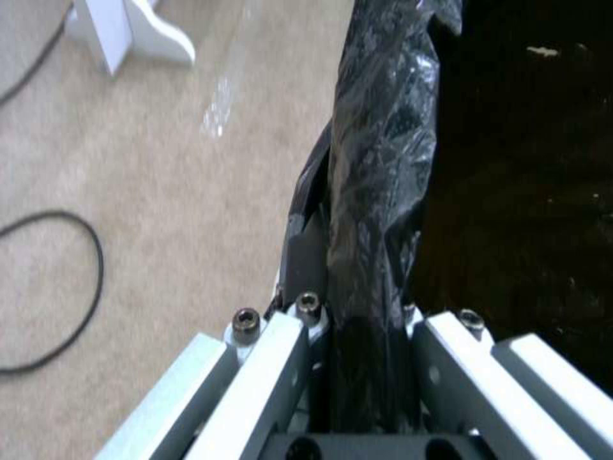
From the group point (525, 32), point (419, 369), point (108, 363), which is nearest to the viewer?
point (419, 369)

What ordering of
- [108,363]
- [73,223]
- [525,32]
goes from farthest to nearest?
[73,223], [108,363], [525,32]

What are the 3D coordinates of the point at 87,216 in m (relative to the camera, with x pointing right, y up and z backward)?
(-0.380, 0.017, -0.539)

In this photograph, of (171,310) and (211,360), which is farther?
(171,310)

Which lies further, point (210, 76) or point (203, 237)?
point (210, 76)

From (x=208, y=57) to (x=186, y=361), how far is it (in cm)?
79.4

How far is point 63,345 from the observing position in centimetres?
44.4

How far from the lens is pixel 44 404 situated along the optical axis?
0.41 metres

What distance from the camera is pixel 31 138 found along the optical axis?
0.59 meters

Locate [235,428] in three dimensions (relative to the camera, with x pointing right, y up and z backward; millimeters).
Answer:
(-14, -29, -61)

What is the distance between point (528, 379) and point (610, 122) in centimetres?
15.9

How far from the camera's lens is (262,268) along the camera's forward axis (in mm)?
550

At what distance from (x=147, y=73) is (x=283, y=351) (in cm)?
78.0

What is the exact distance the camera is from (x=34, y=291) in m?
0.47

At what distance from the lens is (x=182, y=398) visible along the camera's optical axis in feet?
0.23

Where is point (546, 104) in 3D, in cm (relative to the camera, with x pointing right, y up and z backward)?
(13.7, 5.4, -17.6)

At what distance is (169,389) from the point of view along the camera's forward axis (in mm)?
71

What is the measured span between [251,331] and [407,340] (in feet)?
0.15

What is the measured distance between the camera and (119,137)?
0.62 m

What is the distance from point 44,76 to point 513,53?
851 millimetres

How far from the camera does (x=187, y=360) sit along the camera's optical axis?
0.254 ft

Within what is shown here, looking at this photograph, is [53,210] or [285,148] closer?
[53,210]

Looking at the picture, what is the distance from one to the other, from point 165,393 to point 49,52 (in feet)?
2.91
